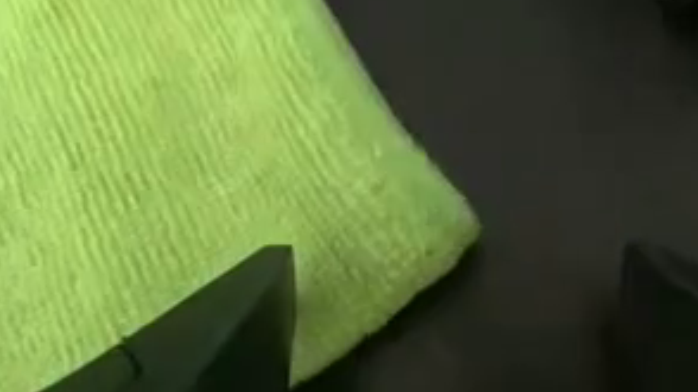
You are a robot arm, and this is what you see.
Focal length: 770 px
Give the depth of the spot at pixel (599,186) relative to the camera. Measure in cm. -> 12.8 centimetres
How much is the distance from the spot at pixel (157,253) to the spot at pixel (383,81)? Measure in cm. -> 4.9 centimetres
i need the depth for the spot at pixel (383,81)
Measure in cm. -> 13.9 centimetres
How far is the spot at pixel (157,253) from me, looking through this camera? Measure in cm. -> 13.1 centimetres
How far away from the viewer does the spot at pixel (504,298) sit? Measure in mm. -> 124 millimetres
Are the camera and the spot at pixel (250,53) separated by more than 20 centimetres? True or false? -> False
